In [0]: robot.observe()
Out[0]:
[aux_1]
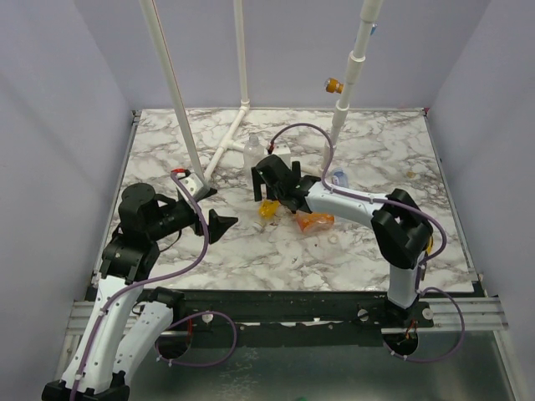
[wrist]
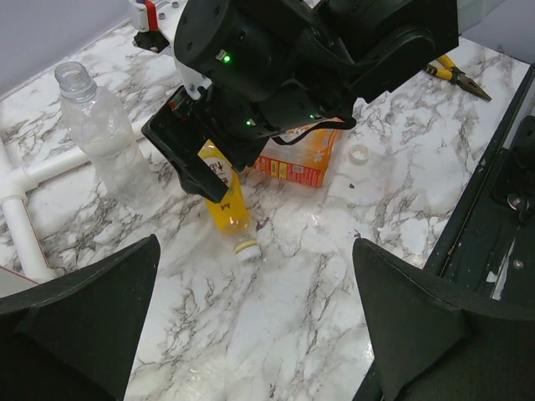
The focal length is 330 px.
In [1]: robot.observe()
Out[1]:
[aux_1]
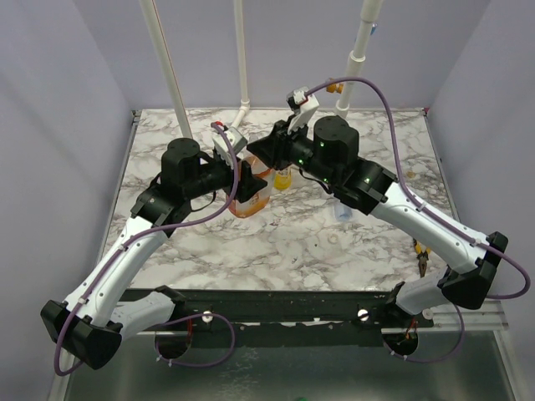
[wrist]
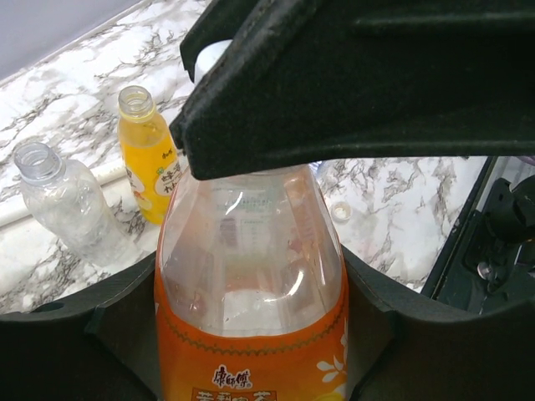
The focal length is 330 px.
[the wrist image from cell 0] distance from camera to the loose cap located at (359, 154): 51 cm
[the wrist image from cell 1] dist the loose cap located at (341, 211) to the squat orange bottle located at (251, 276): 44 cm
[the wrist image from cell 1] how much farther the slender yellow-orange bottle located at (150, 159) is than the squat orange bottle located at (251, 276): 24 cm
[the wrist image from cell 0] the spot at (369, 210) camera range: 47 cm
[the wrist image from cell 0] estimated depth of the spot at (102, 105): 33 cm
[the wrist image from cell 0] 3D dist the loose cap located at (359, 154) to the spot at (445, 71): 26 cm
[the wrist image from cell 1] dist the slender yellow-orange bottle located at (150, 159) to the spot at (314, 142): 29 cm
